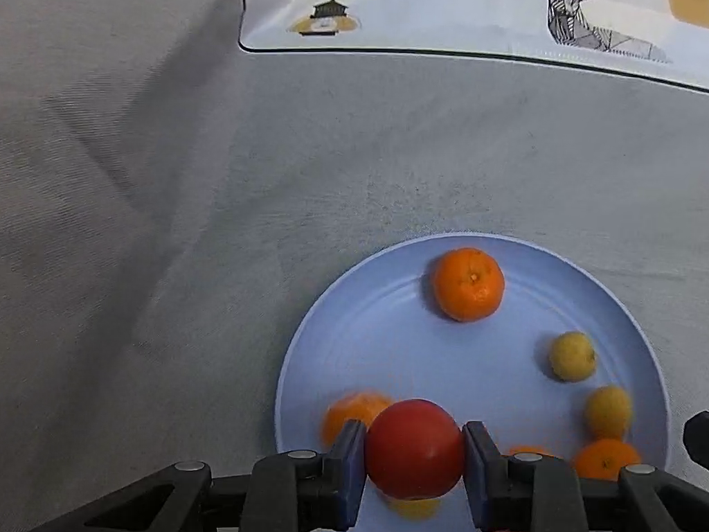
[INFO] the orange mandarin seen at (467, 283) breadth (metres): 0.039
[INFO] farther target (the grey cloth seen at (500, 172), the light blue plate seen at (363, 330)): grey cloth
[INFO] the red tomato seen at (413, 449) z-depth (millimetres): 132
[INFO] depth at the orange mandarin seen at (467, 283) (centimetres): 26.3
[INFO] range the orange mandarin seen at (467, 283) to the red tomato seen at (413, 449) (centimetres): 14.2
